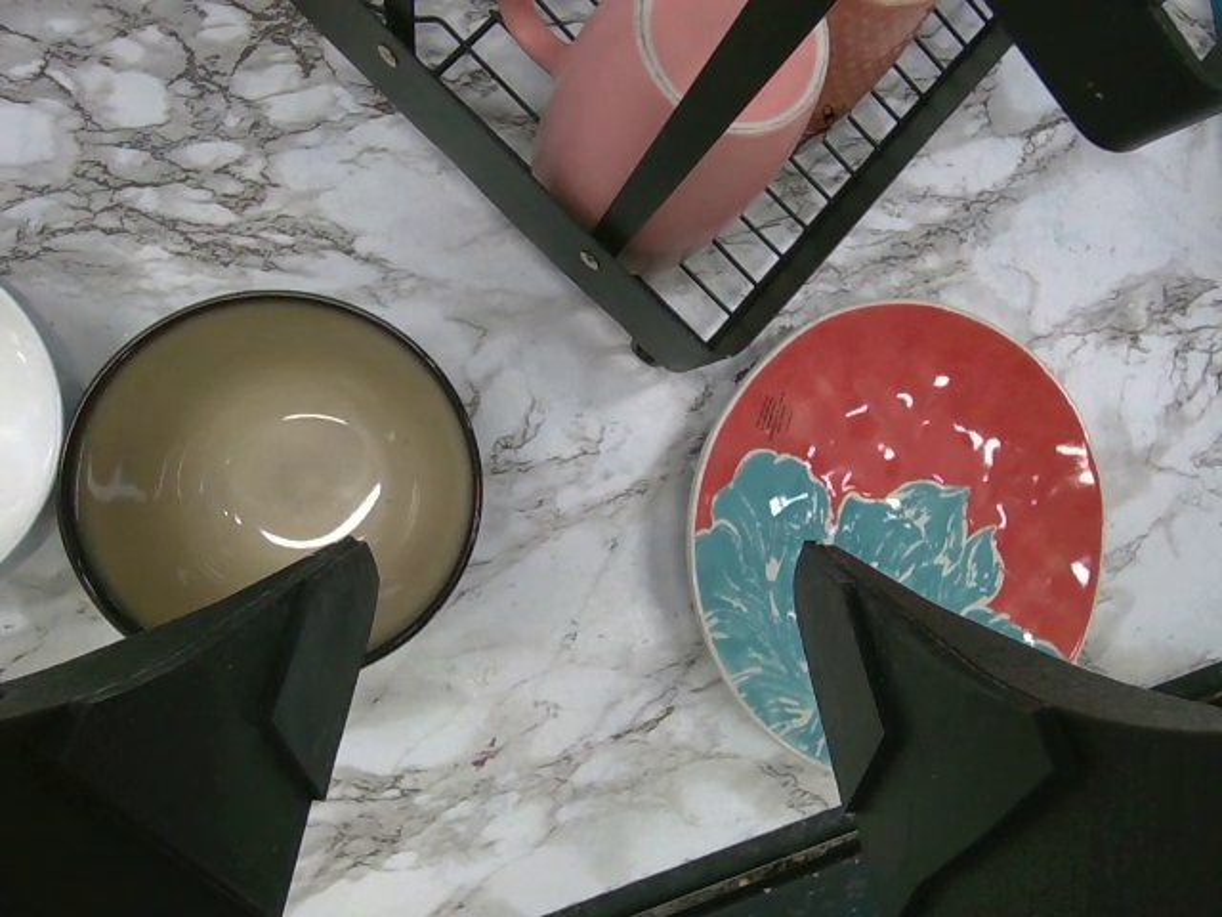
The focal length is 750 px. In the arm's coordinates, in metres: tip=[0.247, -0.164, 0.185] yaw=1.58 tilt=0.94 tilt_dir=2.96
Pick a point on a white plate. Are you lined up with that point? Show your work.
White plate: at (31, 405)
Where the gripper would land if lowered vertically: (497, 528)
Gap right in the picture ≈ -0.170 m
Gap up in the picture ≈ 0.046 m
Picture right, in the arm's axes = (cos(yaw), sin(yaw)) = (cos(1.58), sin(1.58)) = (-0.009, 1.000)
Picture up, in the arm's axes = (-sin(yaw), cos(yaw)) = (-1.000, -0.009)
Move = gap right × picture right + gap up × picture up = -0.170 × (-0.009, 1.000) + 0.046 × (-1.000, -0.009) = (-0.044, -0.170) m
Goal = tip + move = (0.247, -0.164) + (-0.044, -0.170) = (0.203, -0.334) m
Distance to move = √((-0.044)² + (-0.170)²) = 0.176 m
Lined up (within 0.02 m)? 0.176 ≥ 0.02, so no
